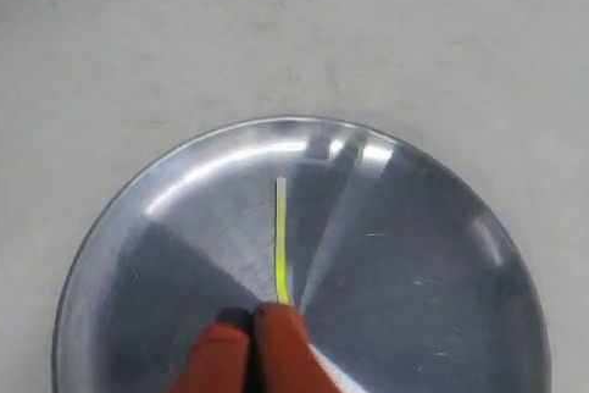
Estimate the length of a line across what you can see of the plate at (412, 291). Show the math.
Real size: about 25.9 cm
Edges: (67, 280), (543, 324)
Apparent size = sqrt((543 - 67)^2 + (324 - 280)^2) = 478 px
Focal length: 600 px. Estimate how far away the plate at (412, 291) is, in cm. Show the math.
Distance = focal length * real size / apparent size = 600 * 25.9 / 478 = 32.5 cm
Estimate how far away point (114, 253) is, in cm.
34.5
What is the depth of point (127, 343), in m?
0.327
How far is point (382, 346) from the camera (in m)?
0.323
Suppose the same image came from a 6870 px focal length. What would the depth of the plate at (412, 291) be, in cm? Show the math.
Distance = focal length * real size / apparent size = 6870 * 25.9 / 478 = 372.2 cm
